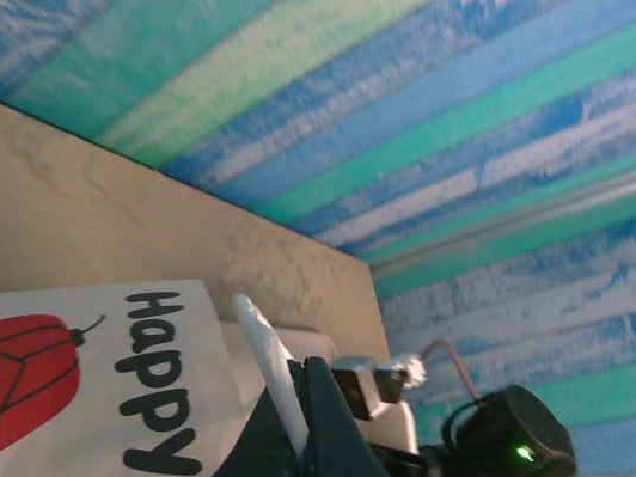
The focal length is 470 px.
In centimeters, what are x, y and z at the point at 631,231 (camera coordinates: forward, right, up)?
(88.7, 58.4, 1.4)

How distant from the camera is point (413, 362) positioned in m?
0.364

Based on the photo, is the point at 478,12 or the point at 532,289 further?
the point at 532,289

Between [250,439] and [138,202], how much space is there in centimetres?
48.9

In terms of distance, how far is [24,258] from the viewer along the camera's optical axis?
0.374 meters

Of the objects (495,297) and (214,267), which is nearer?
(214,267)

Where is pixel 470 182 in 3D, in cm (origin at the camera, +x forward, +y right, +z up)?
(81.7, 26.3, 9.8)

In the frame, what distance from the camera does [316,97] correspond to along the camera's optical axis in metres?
0.524

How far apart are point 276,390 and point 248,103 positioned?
1.538 ft

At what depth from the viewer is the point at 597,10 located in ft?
1.603

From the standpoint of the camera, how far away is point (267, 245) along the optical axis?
0.716m

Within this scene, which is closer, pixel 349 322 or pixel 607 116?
pixel 607 116

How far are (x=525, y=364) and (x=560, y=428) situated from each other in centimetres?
59.3

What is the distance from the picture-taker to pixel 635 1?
48.9 cm

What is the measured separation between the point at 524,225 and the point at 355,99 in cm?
59.3

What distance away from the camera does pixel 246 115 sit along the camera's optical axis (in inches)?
20.67

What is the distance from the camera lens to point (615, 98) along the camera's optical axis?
0.659 meters
